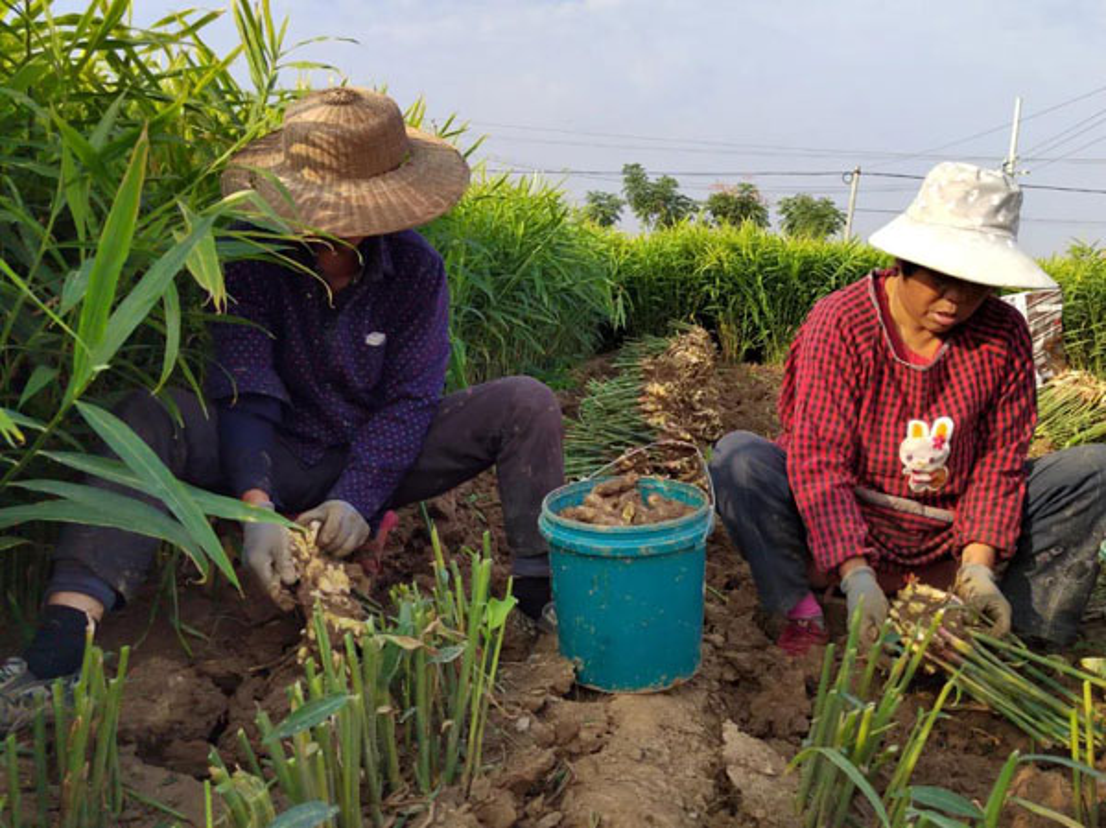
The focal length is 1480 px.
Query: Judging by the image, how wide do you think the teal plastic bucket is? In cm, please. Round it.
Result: 24 centimeters
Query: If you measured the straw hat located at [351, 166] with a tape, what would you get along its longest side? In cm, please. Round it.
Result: 39 centimeters
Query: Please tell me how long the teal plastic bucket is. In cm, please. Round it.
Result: 34 centimeters
